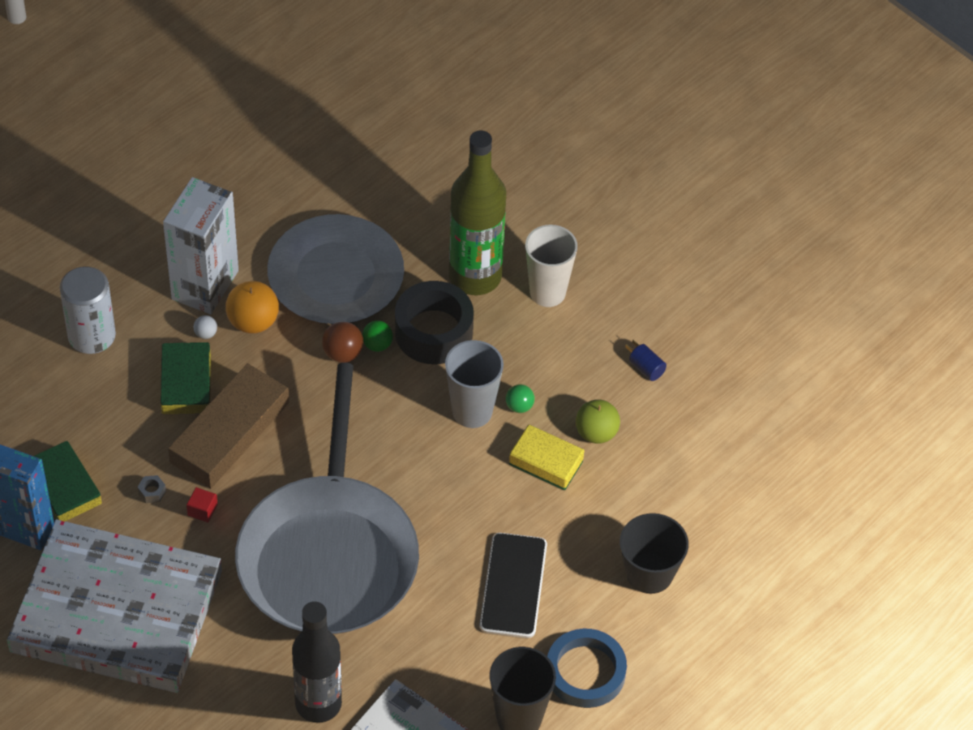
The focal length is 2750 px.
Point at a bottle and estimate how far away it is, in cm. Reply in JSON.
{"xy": [316, 667], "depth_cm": 338.8}
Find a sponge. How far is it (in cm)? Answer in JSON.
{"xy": [68, 483], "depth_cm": 366.8}
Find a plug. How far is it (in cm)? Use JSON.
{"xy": [646, 361], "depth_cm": 380.1}
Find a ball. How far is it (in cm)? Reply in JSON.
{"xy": [205, 327], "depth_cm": 381.6}
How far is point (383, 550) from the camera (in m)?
3.648
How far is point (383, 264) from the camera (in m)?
3.912
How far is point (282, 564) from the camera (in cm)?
363.1
